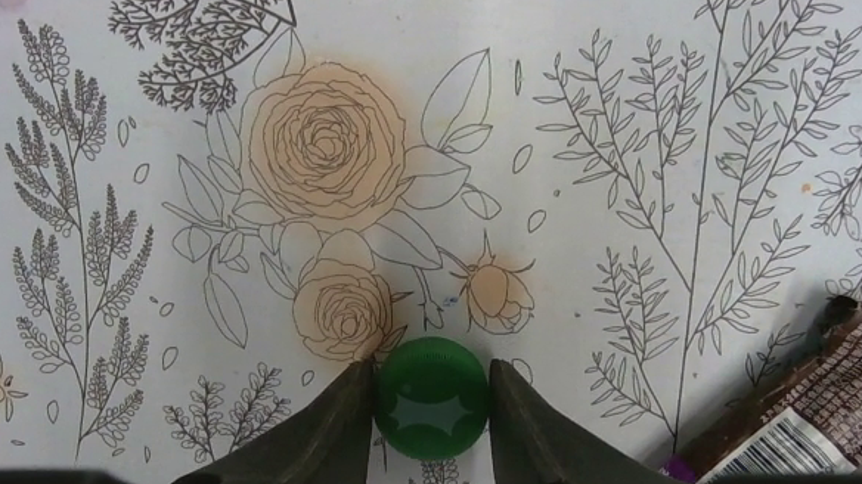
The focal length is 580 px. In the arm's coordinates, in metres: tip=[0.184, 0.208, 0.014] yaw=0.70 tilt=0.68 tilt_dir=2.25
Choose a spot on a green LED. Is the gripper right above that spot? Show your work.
Green LED: at (433, 397)
Where the gripper would land: (430, 374)
Gap right in the image ≈ 0.000 m
Gap up in the image ≈ -0.001 m
Image right, in the arm's axes = (cos(yaw), sin(yaw)) = (cos(0.70), sin(0.70)) = (0.765, 0.644)
Image up, in the arm's axes = (-sin(yaw), cos(yaw)) = (-0.644, 0.765)
Move = gap right · image right + gap up · image up = 0.000 · (0.765, 0.644) + (-0.001) · (-0.644, 0.765) = (0.001, -0.001) m
Goal = tip + move = (0.184, 0.208) + (0.001, -0.001) = (0.185, 0.207) m
Length of the move = √(0.001² + (-0.001)²) = 0.001 m
Lined up (within 0.02 m)? 0.001 < 0.02, so yes
